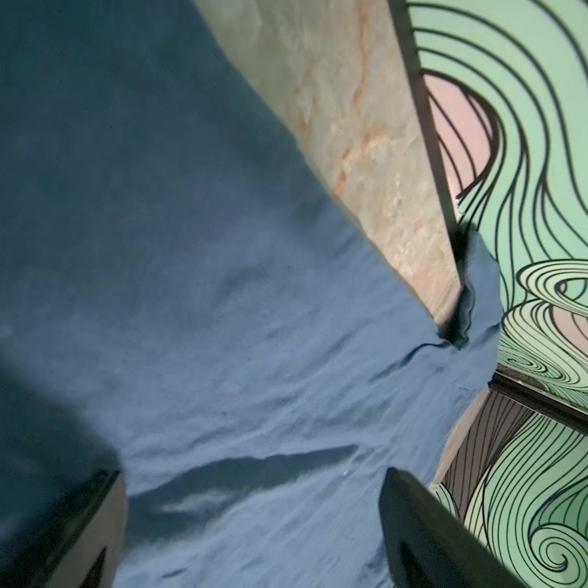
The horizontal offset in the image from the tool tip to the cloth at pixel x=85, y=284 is 3.6 cm left.
